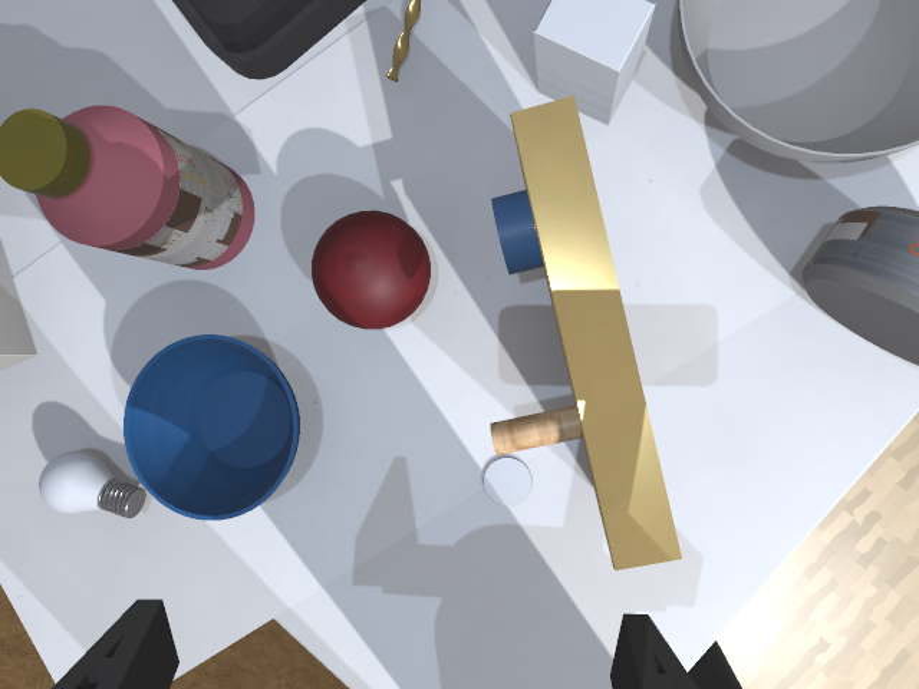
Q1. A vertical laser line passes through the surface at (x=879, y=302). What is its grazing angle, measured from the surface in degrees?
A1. ~1 deg

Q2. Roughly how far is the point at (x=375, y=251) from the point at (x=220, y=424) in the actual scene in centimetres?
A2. ~13.4 cm

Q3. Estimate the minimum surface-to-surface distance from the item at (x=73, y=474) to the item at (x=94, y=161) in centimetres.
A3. ~11.0 cm

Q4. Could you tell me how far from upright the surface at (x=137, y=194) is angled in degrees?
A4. ~34 deg

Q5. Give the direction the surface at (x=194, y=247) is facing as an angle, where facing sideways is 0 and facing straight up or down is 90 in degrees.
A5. ~0 deg

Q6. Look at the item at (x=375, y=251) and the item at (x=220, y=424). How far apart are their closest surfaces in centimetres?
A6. ~3.5 cm

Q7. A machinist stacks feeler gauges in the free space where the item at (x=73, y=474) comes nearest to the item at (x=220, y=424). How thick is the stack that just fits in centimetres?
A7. ~2.9 cm

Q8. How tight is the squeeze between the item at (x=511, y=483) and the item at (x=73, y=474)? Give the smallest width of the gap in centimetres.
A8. ~17.9 cm

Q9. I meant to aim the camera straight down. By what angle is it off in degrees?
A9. ~8 deg

